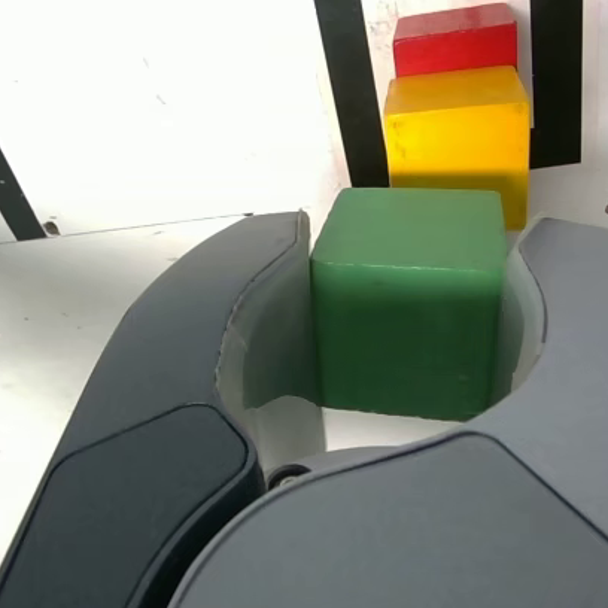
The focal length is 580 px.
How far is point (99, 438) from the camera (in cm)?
7.2
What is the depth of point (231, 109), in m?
0.26
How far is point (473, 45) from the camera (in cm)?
18.6
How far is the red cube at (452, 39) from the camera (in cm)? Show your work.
Physical size ~ 3.8 cm
Edges: (394, 44), (516, 34)
Apparent size = sqrt((516 - 394)**2 + (44 - 34)**2) = 122 px
Depth = focal length * physical size / apparent size = 580 * 3.8 / 122 = 18.1 cm
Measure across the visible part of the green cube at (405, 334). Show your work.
Physical size ~ 5.2 cm
Edges: (403, 414), (411, 190)
Apparent size = sqrt((411 - 403)**2 + (414 - 190)**2) = 224 px
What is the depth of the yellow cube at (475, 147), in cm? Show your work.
Physical size ~ 3.9 cm
Edges: (386, 147), (528, 147)
Apparent size = 528 - 386 = 142 px
Depth = focal length * physical size / apparent size = 580 * 3.9 / 142 = 15.9 cm
